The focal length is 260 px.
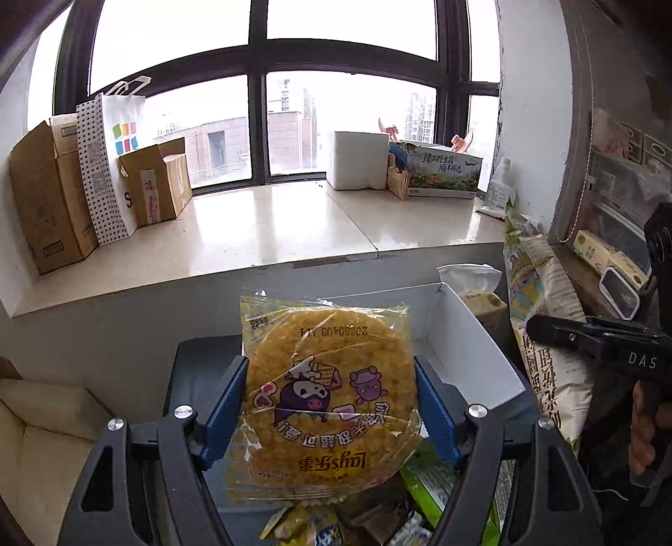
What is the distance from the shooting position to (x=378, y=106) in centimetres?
75.8

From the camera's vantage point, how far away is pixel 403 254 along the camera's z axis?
43.6 centimetres

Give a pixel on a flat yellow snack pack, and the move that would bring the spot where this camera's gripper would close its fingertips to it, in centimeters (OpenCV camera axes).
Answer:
(328, 391), offset (-0.1, 0.4, -3.6)

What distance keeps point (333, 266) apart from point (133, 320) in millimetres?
372

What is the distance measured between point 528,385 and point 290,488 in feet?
1.46

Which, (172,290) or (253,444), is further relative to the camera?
(172,290)

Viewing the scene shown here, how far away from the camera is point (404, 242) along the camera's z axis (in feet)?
1.48

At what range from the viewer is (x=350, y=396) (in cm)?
9.5

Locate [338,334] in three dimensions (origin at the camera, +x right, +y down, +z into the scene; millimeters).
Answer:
(3, 18, 104)

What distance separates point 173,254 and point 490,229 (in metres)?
0.70

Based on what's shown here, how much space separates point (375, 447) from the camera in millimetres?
87

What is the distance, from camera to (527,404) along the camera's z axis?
11.92 inches

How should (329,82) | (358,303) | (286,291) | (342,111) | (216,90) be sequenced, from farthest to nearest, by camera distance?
1. (342,111)
2. (329,82)
3. (216,90)
4. (286,291)
5. (358,303)

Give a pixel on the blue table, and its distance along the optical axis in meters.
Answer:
[193, 370], 0.370 meters

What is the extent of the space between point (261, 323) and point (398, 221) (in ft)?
1.60

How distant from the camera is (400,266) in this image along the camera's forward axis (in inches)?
17.63

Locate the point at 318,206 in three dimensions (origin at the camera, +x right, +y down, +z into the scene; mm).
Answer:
(-31, -207, 605)

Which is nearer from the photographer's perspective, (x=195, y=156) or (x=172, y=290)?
(x=172, y=290)

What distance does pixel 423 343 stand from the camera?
0.41 metres
